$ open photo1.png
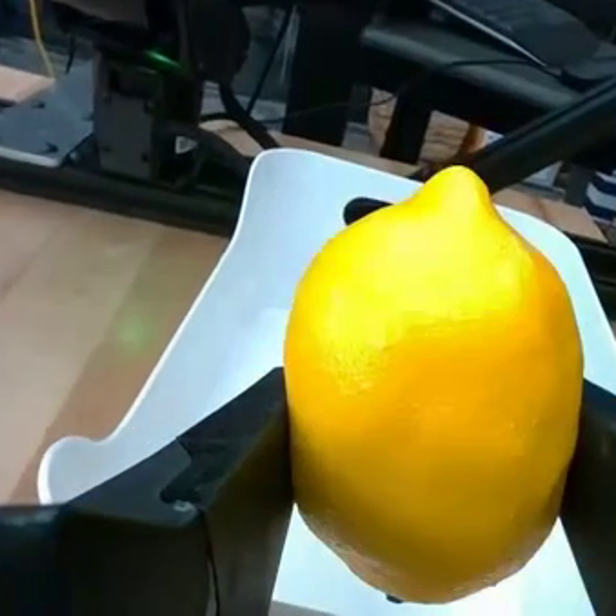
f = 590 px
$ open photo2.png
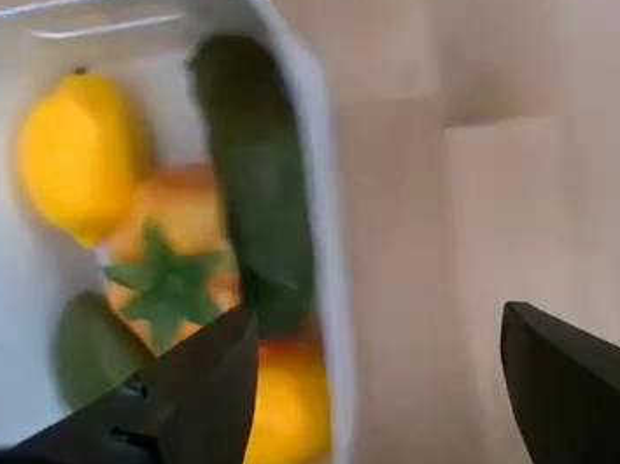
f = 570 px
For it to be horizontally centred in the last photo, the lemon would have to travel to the right.
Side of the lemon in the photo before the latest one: right.
